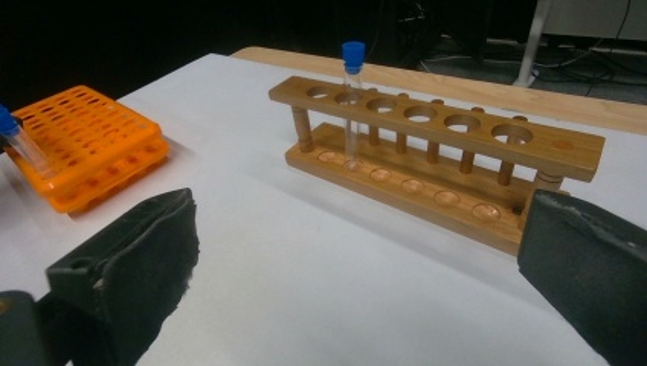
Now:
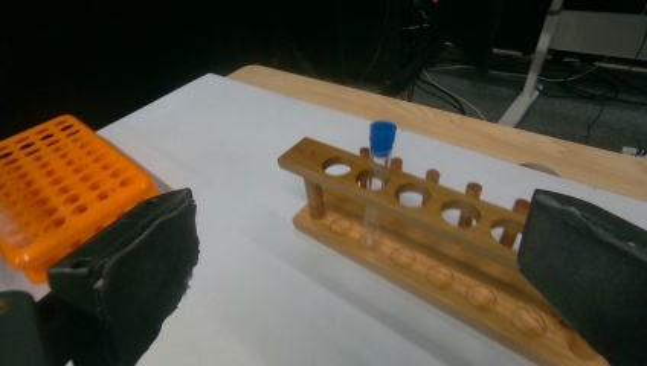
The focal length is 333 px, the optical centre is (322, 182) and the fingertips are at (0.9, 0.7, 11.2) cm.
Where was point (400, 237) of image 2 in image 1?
[379, 160]
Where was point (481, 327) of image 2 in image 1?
[445, 221]
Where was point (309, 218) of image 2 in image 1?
[299, 153]
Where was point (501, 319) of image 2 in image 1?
[462, 212]
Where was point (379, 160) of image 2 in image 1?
[352, 79]
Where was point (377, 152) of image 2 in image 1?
[349, 69]
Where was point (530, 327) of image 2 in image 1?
[486, 216]
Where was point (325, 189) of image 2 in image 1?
[313, 127]
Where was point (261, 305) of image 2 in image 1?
[256, 221]
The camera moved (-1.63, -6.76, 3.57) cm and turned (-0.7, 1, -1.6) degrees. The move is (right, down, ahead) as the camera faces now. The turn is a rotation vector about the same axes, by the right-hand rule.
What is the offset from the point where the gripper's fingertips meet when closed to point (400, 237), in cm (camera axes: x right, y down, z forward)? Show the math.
Same point in image 1: (379, 160)
Lens distortion: small
Corrected for the turn = (379, 160) rotated by (0.7, -1, 1.6) degrees = (374, 157)
Parallax in y = 157 - 237 = -80 px
Pixels from centre = 157 - 182 = -25 px
Depth = (focal length * move down - pixels from centre * move ahead) / parallax = (333 * (-6.76) - (-25) * 3.57) / (-80) = (-2251.08 - (-89.25)) / (-80) = -2161.83 / (-80) = 27.0 cm
Right of the camera = (x - centre x) * depth / focal length = (400 - 322) * 27.0 / 333 = 6.3 cm
Down from the camera = (y - centre y) * depth / focal length = (237 - 182) * 27.0 / 333 = 4.5 cm
From the fingertips = (right, down, depth) - fingertips = (6.3, 4.5, 27.0) - (0.9, 0.7, 11.2) = (5.4, 3.8, 15.8) cm
Between the fingers? no
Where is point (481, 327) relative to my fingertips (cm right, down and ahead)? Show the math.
Same point in image 1: (445, 221)
Lens distortion: small
Corrected for the turn = (445, 221) rotated by (0.7, -1, 1.6) degrees = (437, 220)
Parallax in y = 220 - 327 = -107 px
Pixels from centre = 220 - 182 = 38 px
Depth = (focal length * move down - pixels from centre * move ahead) / parallax = (333 * (-6.76) - 38 * 3.57) / (-107) = (-2251.08 - 135.66) / (-107) = -2386.74 / (-107) = 22.3 cm
Right of the camera = (x - centre x) * depth / focal length = (481 - 322) * 22.3 / 333 = 10.6 cm
Down from the camera = (y - centre y) * depth / focal length = (327 - 182) * 22.3 / 333 = 9.7 cm
From the fingertips = (right, down, depth) - fingertips = (10.6, 9.7, 22.3) - (0.9, 0.7, 11.2) = (9.7, 9.0, 11.1) cm
Between the fingers? no
